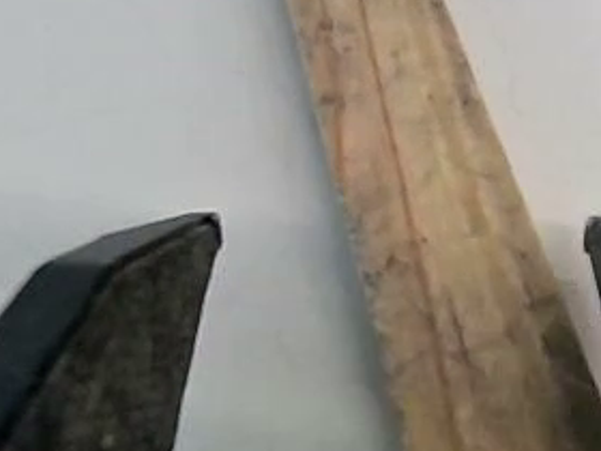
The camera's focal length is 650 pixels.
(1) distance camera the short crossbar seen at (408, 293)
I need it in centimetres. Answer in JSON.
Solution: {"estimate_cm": 9.8}
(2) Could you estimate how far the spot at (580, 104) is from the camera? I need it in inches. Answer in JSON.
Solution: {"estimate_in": 4.5}
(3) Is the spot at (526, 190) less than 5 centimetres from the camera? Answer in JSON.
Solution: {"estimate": false}
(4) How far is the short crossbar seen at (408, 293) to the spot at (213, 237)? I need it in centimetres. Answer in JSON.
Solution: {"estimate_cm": 3.0}
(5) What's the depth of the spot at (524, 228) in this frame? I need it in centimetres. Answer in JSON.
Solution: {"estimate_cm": 9.7}
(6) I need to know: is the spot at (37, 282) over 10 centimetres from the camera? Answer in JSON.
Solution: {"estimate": false}
